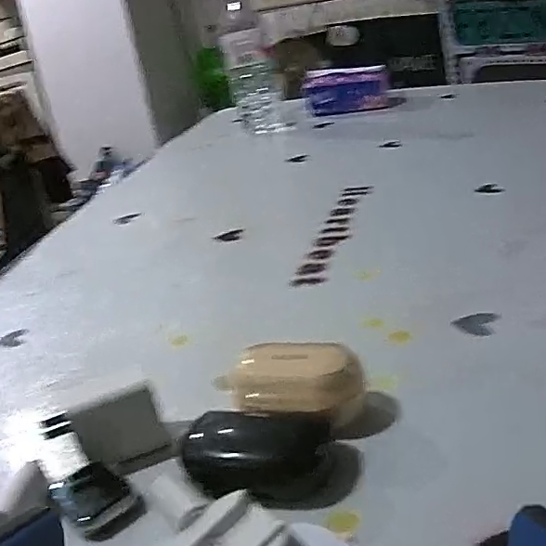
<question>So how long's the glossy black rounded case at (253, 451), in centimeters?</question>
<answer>around 7.1 cm</answer>
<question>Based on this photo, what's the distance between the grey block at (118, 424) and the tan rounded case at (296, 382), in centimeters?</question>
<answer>around 9.8 cm</answer>
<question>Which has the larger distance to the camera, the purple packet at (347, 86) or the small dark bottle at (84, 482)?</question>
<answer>the purple packet</answer>
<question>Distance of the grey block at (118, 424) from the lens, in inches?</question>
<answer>around 14.1 in</answer>
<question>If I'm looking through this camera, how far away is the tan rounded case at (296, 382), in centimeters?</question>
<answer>around 34.8 cm</answer>
